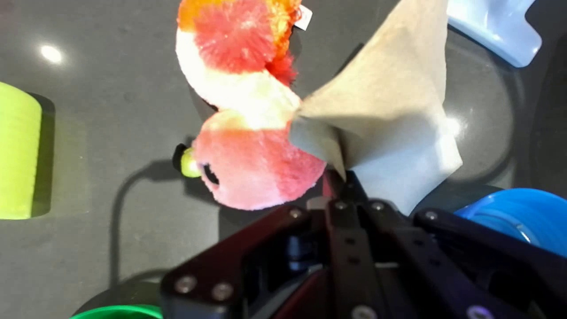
(1) Give the depth of the plush toy seen at (252, 164) relative to the camera.
Solution: 195 mm
(2) What is the depth value of the point at (531, 75)?
Solution: 285 mm
(3) If you measured straight from the point at (439, 292) to the plush toy seen at (252, 164) with a ruler, what would you get?
Solution: 134 mm
(4) How far is the point at (257, 150) from where the picture was taken?
Solution: 195 mm
(5) How far back from the lens is the point at (118, 118)?
Solution: 260 mm
(6) Could you figure out which of the point at (300, 159) and the point at (446, 286) is farther away?
Solution: The point at (300, 159)
